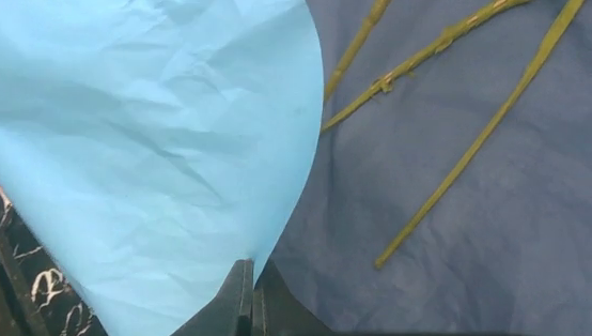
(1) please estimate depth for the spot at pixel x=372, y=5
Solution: 11 inches.
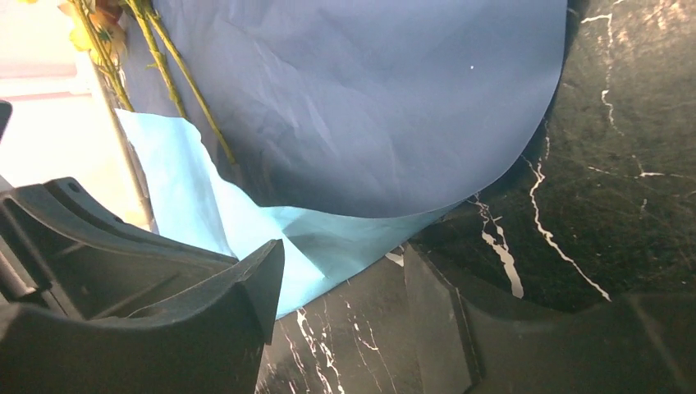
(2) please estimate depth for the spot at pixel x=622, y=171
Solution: 3 inches.
